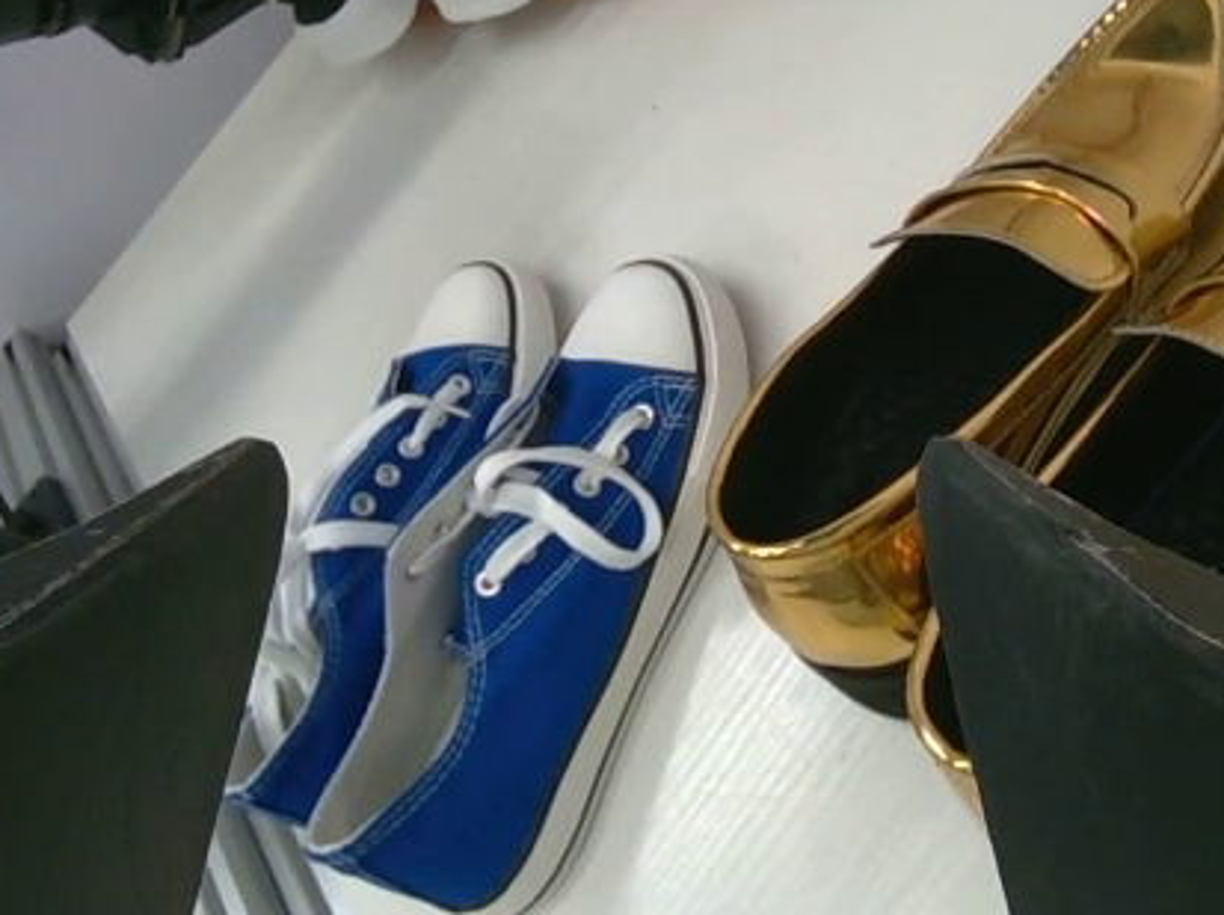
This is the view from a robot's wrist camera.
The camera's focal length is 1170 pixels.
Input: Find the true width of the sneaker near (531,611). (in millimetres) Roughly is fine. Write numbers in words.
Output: Eighty-nine millimetres.
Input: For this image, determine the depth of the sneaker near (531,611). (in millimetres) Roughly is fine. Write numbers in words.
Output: Four hundred five millimetres.
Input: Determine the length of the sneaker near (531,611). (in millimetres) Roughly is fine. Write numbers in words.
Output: Two hundred forty-one millimetres.
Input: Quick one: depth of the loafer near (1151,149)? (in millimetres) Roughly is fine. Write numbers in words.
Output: Three hundred forty-five millimetres.
